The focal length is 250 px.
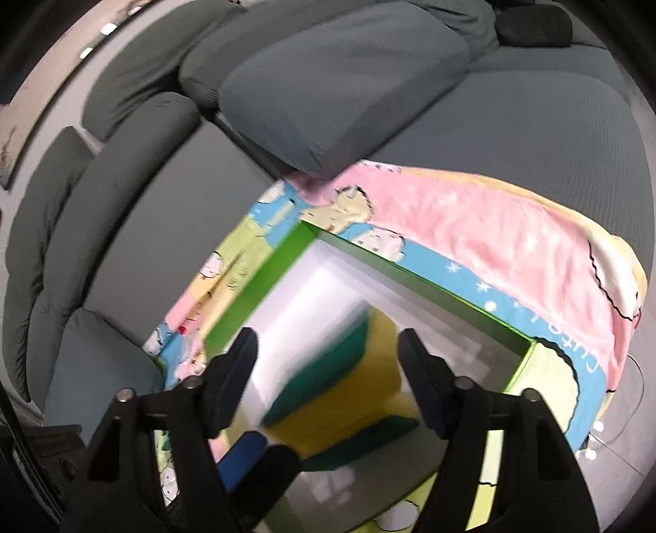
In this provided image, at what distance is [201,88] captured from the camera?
1.441ft

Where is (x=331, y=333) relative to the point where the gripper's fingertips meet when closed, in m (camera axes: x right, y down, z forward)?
(0.000, 0.035, 0.139)

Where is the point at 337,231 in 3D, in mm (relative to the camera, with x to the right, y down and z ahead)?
(11, -56, 385)

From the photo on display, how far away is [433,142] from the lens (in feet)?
1.262

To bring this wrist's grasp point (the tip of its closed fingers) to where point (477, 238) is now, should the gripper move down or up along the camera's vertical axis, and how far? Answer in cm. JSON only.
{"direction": "up", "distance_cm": 6.9}

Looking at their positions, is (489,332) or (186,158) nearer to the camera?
(489,332)

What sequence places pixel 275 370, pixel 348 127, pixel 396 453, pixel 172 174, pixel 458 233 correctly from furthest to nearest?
pixel 172 174 → pixel 348 127 → pixel 275 370 → pixel 458 233 → pixel 396 453

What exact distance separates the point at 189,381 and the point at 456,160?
0.404 m

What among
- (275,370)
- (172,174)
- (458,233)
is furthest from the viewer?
(172,174)

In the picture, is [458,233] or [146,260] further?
[146,260]

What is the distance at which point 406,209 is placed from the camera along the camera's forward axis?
33.0 centimetres

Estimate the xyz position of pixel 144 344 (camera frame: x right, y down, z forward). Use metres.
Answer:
(-0.543, 0.224, 0.565)

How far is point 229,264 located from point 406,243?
43.5 cm

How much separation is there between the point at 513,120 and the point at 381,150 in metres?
0.277

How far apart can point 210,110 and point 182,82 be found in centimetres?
12.1

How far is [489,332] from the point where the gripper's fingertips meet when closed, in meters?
0.098

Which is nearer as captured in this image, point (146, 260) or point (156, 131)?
point (156, 131)

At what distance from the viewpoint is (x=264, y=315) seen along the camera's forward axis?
319mm

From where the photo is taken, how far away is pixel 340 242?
245 mm

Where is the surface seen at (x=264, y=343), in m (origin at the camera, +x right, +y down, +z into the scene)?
(-0.089, 0.102, 0.322)

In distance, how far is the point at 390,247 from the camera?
0.303m

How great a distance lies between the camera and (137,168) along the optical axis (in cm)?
44.0

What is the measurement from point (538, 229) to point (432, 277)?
0.130m

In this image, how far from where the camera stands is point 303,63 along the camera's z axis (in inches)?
15.10

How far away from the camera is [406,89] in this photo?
17.02 inches

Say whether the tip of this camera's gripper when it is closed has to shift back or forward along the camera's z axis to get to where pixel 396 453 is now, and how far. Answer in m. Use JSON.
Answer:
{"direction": "forward", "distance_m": 0.024}

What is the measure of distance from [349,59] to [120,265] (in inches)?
29.71
